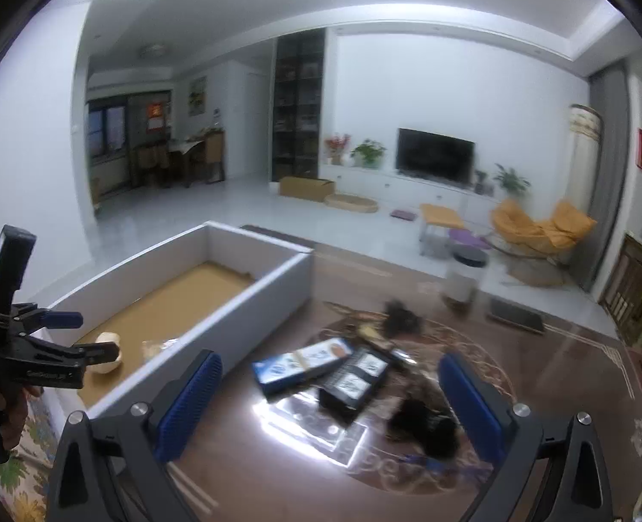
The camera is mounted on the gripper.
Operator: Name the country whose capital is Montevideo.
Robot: Uruguay
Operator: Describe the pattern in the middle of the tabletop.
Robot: It has an ornate, swirling design inside a rounded border on a brown surface.
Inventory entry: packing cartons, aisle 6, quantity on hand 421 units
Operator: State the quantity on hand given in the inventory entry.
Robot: The quantity on hand is 421 units.
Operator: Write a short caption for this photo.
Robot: Two gripper jaws with blue pads reach over a cluttered table in a bright living room.
Operator: Find the distance between the blue-and-white box at x=302, y=364 and the camera. [inches] Answer in JSON.
Robot: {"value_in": 13.8}
Operator: How far off is the black box at x=355, y=384 from whoever took this picture? [inches] Answer in JSON.
Robot: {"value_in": 12.3}
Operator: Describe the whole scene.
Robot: A table in the foreground holds a large open white box, a few small boxes and some dark, fuzzy-looking items. Behind it is a bright living room with white walls, a wall-side TV, potted plants and orange-yellow seating. A dining area is visible in the background on the left.
